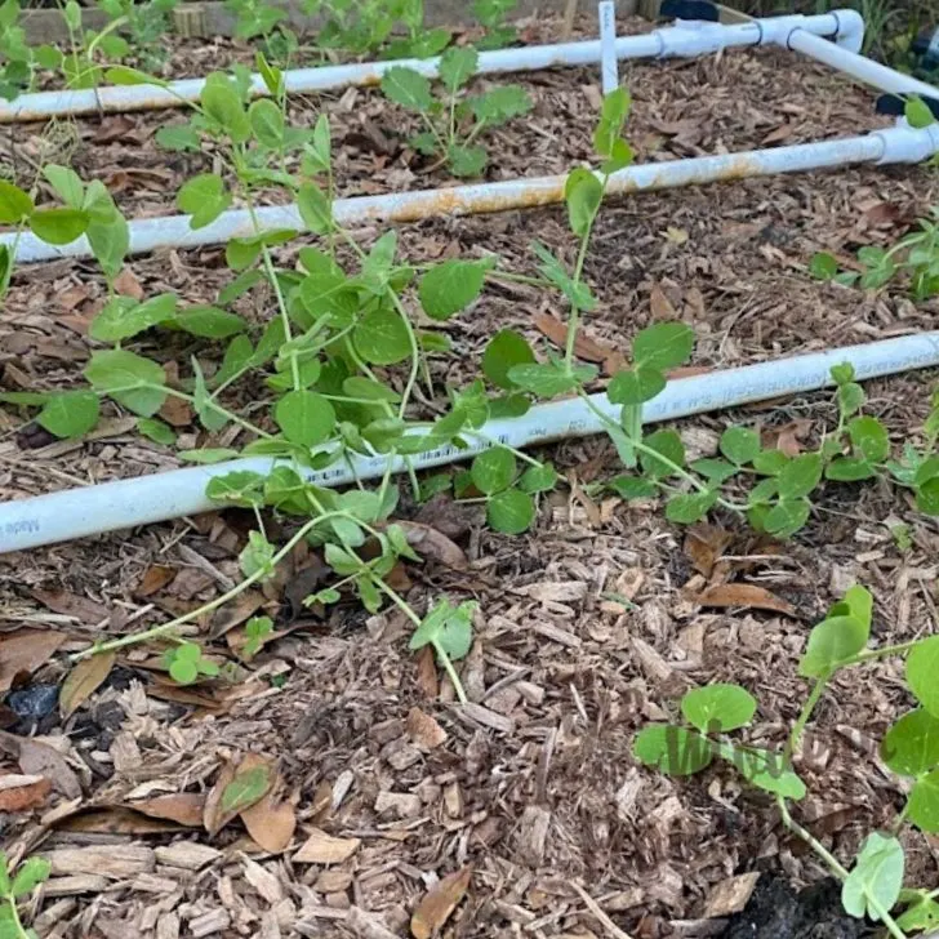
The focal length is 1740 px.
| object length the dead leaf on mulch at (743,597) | 5.4 cm |
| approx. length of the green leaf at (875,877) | 3.6 cm |
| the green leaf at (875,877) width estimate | 2.2 cm |
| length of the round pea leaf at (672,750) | 3.6 cm |
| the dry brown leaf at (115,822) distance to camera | 76.7 cm |
